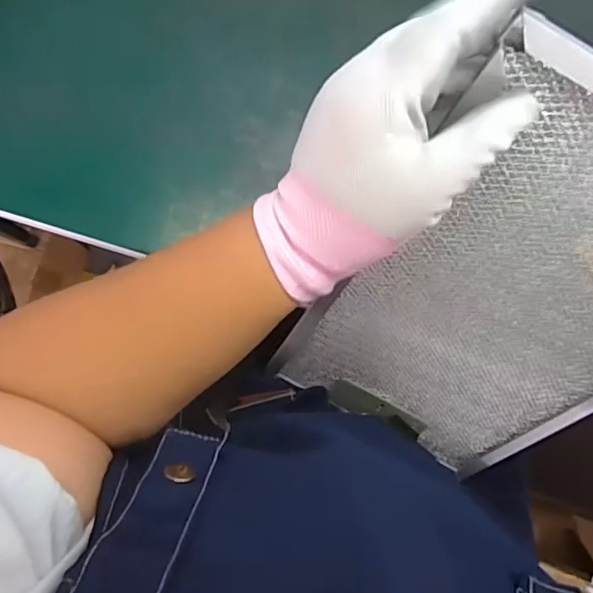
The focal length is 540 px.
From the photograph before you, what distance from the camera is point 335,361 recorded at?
450 mm

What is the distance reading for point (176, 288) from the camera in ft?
0.87

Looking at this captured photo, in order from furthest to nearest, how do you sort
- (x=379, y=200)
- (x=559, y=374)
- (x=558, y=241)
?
(x=559, y=374)
(x=558, y=241)
(x=379, y=200)

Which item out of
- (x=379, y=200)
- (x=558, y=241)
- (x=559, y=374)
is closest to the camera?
(x=379, y=200)

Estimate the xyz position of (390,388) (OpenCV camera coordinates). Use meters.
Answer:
(0.076, 0.077, 0.453)

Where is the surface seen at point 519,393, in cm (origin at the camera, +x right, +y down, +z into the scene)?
(16.0, 7.1, 40.2)

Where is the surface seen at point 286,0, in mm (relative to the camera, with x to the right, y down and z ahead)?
(-11, -264, 488)

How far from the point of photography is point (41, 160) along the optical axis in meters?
0.43

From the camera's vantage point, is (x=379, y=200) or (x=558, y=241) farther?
(x=558, y=241)

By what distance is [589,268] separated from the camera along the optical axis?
31.1 cm

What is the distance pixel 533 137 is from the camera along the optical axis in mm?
261

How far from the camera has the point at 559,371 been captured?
0.38 meters

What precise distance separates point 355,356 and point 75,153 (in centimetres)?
27.9

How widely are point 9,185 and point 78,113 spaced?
82mm

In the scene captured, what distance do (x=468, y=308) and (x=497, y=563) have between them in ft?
0.51

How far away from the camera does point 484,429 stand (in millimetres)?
444

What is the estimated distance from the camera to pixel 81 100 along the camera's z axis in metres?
0.44

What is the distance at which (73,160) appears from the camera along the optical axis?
16.97 inches

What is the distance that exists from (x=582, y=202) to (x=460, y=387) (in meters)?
0.18

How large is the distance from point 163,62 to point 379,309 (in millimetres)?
278

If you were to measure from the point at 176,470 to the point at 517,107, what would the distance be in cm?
21.4

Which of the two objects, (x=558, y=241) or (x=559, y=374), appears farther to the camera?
(x=559, y=374)
